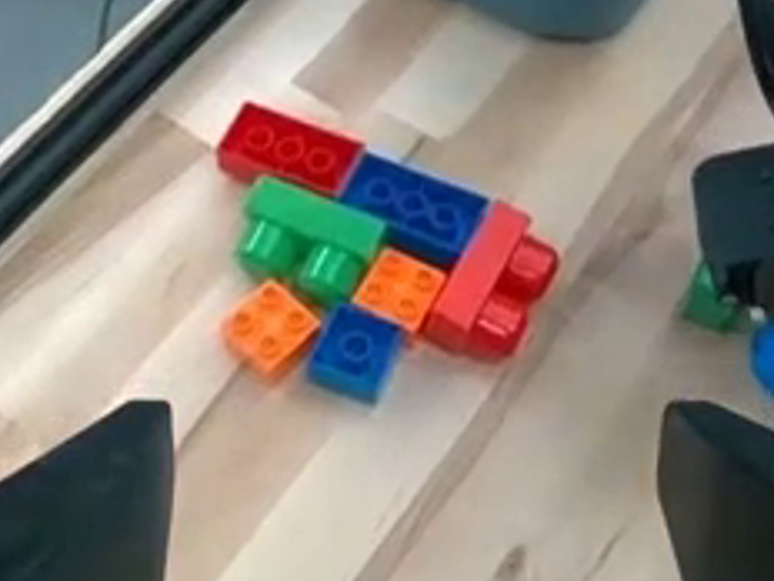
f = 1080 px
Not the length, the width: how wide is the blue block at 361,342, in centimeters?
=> Probably around 3.4 centimeters.
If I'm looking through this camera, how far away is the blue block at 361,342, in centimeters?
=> 46.5 centimeters from the camera.
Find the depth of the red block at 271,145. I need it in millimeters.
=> Its depth is about 512 millimeters.
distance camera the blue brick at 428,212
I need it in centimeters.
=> 49.2 centimeters or so.
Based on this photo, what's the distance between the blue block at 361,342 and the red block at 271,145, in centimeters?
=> Looks like 10.9 centimeters.
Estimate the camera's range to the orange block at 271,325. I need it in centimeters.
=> 47.1 centimeters.
